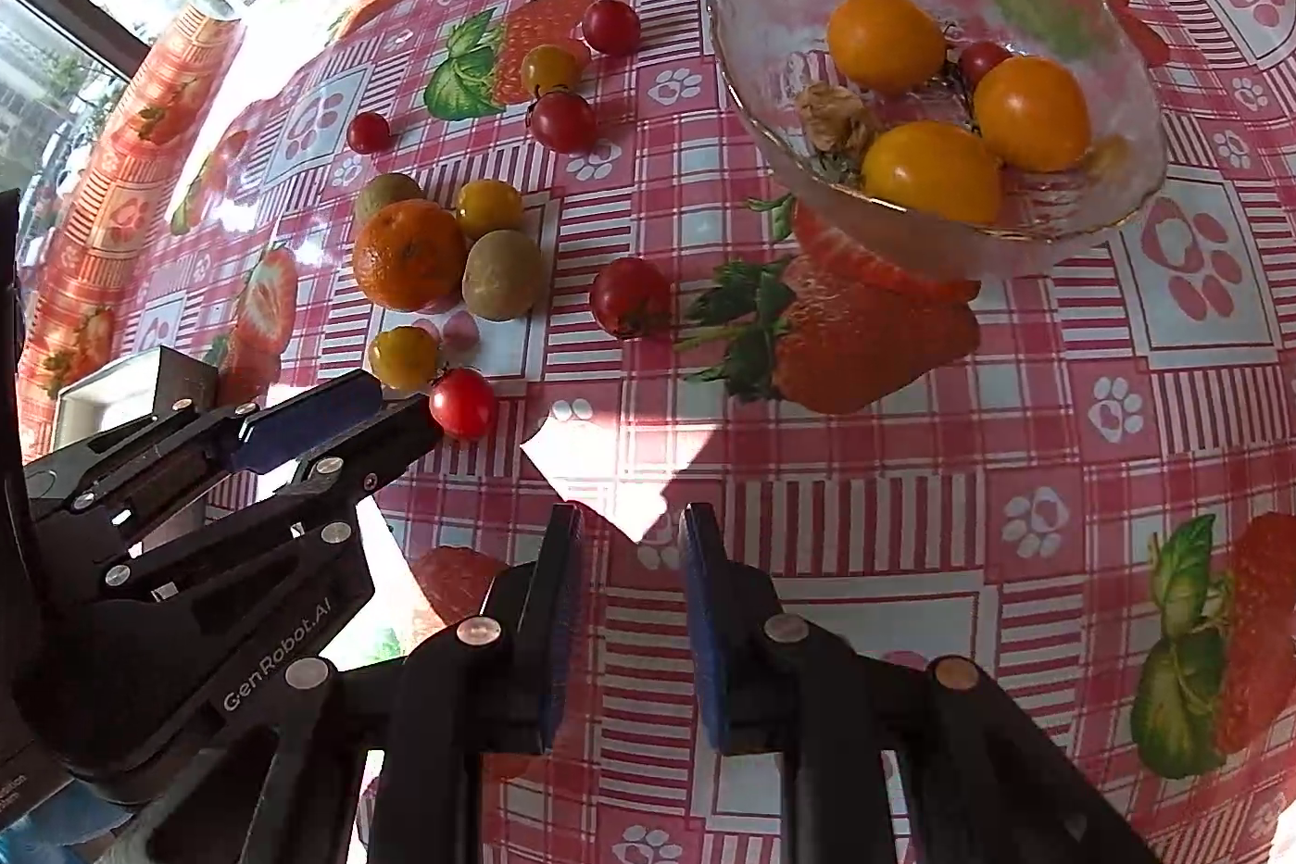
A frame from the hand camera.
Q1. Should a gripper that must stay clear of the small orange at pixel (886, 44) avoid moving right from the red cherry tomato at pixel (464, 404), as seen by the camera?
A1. Yes.

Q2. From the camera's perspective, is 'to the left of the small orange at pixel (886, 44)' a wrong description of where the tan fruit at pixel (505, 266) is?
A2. No.

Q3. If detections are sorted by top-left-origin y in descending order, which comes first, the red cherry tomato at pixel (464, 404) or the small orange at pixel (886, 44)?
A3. The red cherry tomato.

